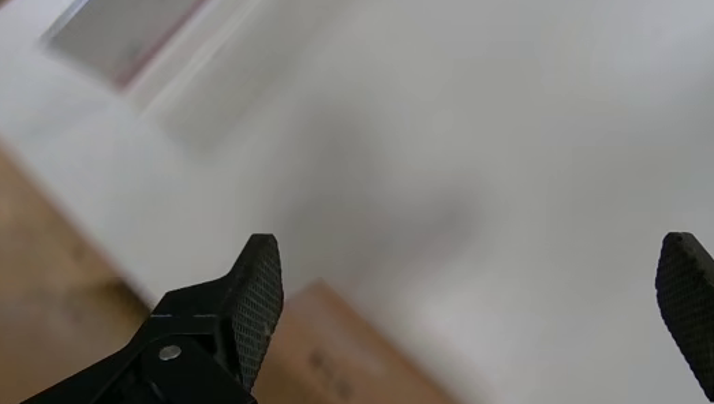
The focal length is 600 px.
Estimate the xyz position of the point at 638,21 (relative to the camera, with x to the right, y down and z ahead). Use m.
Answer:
(0.199, -0.128, 0.403)

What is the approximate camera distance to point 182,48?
41.4 cm

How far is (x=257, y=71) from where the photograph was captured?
0.41 m

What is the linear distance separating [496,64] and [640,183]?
0.13 meters

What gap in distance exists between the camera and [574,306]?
1.293ft

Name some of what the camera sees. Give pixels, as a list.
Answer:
- small box (374, 403)

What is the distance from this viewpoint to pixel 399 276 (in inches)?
15.88

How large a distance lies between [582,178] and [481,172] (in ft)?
0.23

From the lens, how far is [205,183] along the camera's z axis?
40.9 cm

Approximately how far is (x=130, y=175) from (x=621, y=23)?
353 millimetres

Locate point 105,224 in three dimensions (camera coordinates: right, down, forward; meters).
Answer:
(-0.163, 0.015, 0.408)

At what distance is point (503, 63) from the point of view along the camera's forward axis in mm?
413

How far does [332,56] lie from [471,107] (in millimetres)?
102

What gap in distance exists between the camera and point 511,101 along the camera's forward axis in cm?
41.1

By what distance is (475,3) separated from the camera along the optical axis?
41.7 cm
